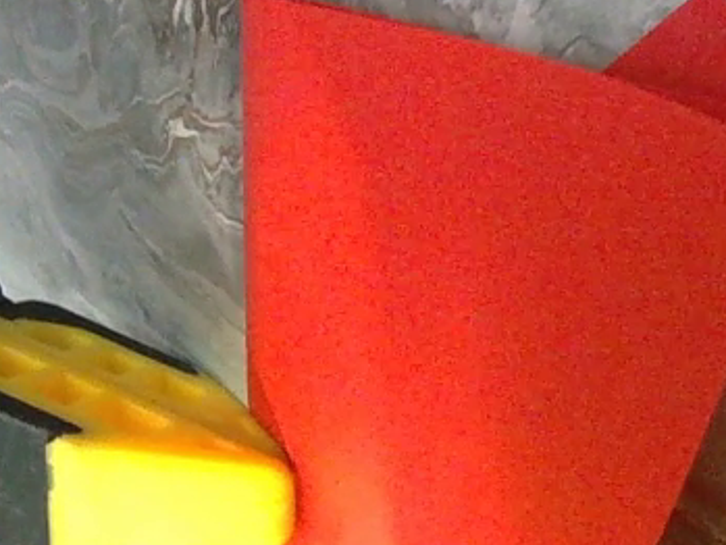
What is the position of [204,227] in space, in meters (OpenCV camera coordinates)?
(-0.029, -0.008, 0.157)

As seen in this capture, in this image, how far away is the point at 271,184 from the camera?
0.411ft

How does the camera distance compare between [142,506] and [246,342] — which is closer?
[142,506]

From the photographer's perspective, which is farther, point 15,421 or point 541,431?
point 15,421

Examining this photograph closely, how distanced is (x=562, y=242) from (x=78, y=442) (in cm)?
7.8

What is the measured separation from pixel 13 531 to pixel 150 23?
0.093m

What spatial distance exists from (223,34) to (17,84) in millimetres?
113

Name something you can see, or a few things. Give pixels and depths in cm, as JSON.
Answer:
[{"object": "red paper", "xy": [498, 371], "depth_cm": 9.0}]

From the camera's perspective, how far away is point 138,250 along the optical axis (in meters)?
0.184

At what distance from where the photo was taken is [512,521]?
90 mm

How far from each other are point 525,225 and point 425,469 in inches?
1.45

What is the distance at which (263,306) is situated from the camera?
13.5 cm

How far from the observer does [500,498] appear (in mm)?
92

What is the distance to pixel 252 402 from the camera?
14.7cm

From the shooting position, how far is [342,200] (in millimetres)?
111

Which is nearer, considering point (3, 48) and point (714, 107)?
point (714, 107)

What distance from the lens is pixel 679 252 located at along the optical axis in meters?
0.071

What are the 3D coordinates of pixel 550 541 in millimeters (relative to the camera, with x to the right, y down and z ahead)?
(20, 29, 85)
